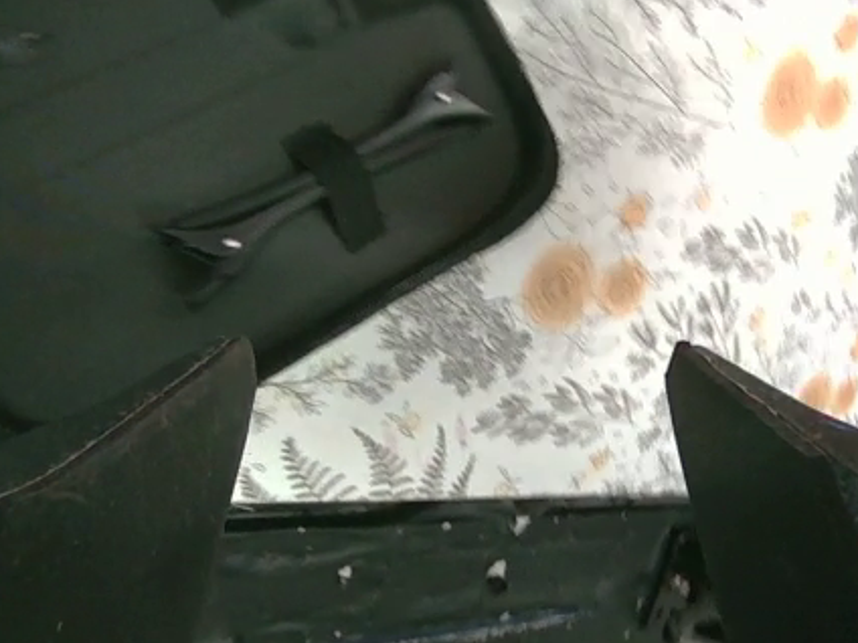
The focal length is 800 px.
Q1. If someone said the camera shows the black pouch on the gripper's right, would you disagree or agree?
A1. disagree

Q2. Hooking the black pouch and towing it rightward across the picture would take it which way, toward the centre or away from the centre?
A2. toward the centre

